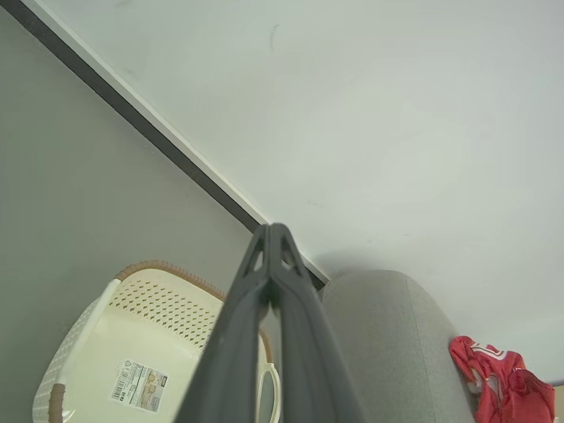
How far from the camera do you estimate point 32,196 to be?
0.404 meters

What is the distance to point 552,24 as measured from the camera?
427 mm

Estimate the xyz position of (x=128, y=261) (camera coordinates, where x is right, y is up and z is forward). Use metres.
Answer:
(-0.263, -0.086, 0.487)

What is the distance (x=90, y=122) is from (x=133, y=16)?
20.8 centimetres

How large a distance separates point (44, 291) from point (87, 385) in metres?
0.138

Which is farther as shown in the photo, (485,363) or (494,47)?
(485,363)

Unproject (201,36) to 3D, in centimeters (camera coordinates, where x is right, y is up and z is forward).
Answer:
(-13.7, 29.8, 47.7)

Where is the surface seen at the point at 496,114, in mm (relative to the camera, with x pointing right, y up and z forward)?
(385, 175, 531)

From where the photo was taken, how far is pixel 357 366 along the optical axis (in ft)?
1.878

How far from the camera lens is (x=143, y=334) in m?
0.456

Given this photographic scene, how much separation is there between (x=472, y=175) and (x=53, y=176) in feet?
2.568

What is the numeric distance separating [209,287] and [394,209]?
18.89 inches

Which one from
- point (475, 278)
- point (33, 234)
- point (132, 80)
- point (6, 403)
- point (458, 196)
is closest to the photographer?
point (6, 403)

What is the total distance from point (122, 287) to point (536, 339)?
4.433 feet

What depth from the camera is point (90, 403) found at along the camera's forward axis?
0.363 meters

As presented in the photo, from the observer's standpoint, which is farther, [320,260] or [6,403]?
[320,260]

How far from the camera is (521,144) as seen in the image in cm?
56.5

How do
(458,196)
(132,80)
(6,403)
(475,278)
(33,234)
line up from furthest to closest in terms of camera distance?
1. (475,278)
2. (458,196)
3. (132,80)
4. (33,234)
5. (6,403)

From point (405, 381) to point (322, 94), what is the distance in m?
0.533

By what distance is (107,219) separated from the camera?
1.594 feet

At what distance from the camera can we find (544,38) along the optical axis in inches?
17.34

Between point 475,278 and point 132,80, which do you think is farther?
point 475,278

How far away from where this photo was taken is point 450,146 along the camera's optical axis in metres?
0.582
